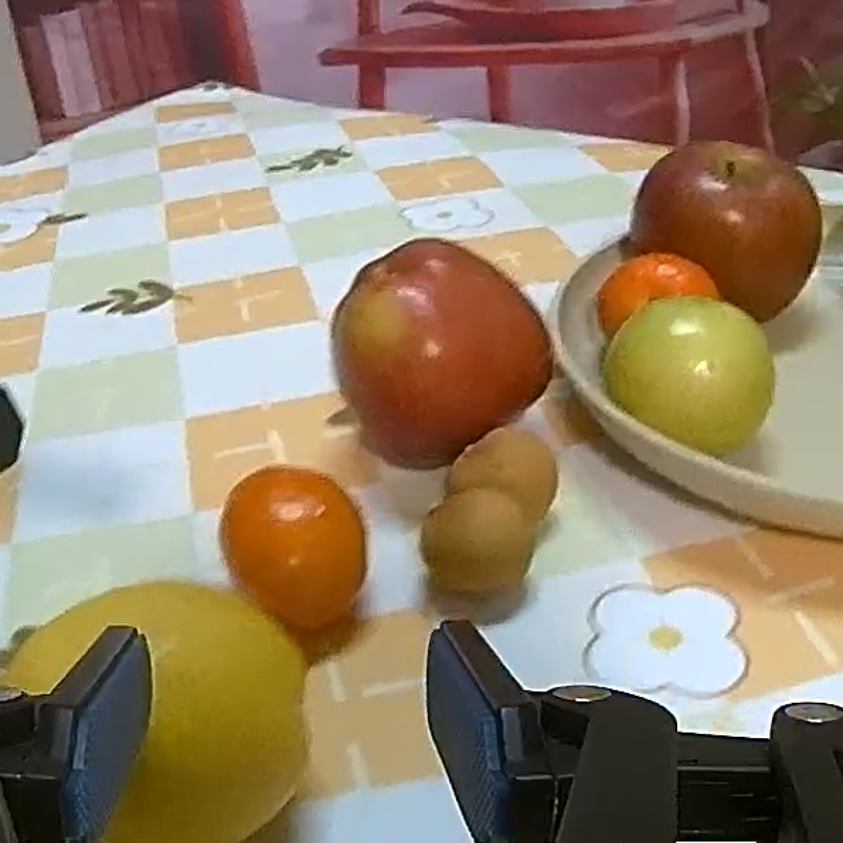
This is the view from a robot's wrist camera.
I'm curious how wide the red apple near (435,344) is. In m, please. Approximately 0.057 m.
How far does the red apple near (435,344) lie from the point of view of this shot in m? Approximately 0.275 m.
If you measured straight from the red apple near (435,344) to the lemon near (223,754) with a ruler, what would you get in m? Approximately 0.132 m.
